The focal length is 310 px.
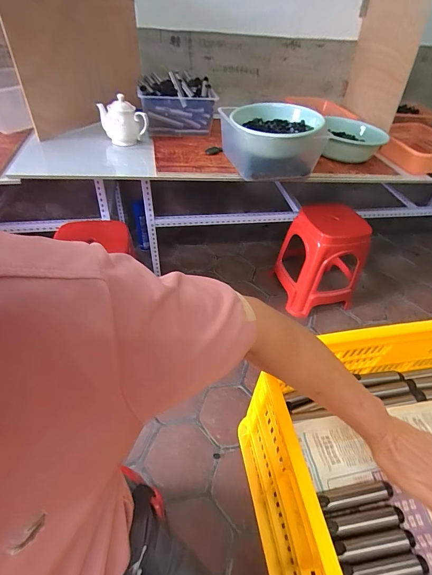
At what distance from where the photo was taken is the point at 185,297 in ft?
0.91

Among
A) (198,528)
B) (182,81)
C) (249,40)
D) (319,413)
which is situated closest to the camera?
(319,413)

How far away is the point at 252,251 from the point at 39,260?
1781mm

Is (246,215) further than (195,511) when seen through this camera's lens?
Yes

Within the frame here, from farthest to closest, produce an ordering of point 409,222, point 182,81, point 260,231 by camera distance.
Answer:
point 409,222 → point 260,231 → point 182,81

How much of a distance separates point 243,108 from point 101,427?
1116mm

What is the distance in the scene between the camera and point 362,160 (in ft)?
3.92

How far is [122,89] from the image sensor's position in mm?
1226

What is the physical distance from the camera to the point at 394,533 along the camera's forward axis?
1.405 feet

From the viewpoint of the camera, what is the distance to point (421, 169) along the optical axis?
1231mm

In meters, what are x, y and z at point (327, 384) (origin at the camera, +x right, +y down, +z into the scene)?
(0.137, 0.119, 0.387)

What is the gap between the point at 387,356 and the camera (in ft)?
1.89

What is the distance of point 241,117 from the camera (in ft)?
3.66

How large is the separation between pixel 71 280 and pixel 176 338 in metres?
0.10

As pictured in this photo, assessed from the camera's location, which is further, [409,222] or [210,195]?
[409,222]

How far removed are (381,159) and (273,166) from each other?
1.390 feet

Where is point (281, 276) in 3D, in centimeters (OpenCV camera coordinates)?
(32.5, -5.6, 155.8)

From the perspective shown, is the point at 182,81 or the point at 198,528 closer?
the point at 198,528

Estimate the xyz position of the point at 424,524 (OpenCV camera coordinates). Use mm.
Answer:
(294, 334, 444)

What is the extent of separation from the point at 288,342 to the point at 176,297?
16.8cm

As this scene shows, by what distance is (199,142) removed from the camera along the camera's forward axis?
49.08 inches

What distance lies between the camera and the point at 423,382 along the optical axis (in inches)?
24.46

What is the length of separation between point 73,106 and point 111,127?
6.62 inches
